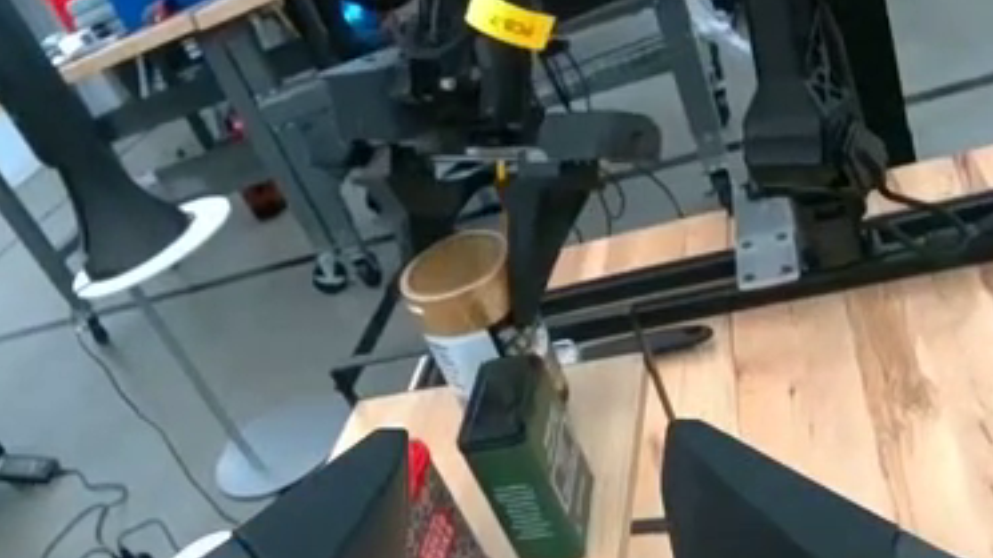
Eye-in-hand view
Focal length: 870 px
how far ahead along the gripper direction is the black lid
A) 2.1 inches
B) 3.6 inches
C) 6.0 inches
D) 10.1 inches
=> D
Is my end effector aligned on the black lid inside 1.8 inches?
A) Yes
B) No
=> B
